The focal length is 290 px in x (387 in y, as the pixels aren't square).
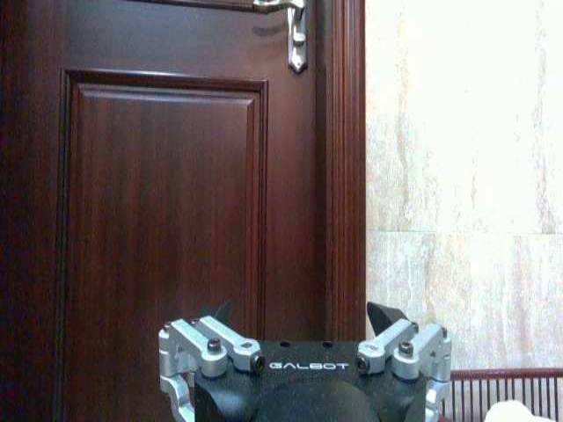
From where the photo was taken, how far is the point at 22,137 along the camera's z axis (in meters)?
0.600

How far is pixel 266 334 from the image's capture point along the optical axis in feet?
2.128

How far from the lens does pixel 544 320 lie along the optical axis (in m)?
0.606

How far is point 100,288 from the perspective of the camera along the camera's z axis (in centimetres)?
61.4

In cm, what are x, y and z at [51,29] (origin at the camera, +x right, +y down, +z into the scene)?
(-50.8, -29.9, 61.3)

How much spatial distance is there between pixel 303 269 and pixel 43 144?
0.599 metres

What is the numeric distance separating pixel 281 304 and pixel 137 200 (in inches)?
14.29

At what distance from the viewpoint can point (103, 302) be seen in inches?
24.16

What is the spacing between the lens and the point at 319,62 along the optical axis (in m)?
0.649

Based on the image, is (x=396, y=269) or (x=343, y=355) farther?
(x=396, y=269)

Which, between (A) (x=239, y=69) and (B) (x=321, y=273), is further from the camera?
(A) (x=239, y=69)

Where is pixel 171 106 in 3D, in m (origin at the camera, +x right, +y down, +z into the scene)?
(-0.260, -0.182, 0.643)

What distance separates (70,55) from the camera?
24.29 inches

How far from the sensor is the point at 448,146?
60.5cm

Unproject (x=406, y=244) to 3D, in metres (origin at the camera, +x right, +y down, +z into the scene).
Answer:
(0.246, 0.047, 0.586)

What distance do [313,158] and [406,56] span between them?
0.254m

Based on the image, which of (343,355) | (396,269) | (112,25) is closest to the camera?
(343,355)

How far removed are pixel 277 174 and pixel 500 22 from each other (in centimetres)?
55.4

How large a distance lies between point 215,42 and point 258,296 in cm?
44.8

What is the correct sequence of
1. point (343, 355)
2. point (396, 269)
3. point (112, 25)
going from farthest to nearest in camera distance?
point (112, 25)
point (396, 269)
point (343, 355)

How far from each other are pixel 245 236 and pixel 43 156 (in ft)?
1.471

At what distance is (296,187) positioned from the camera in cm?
66.7

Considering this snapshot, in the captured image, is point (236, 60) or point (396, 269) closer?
point (396, 269)
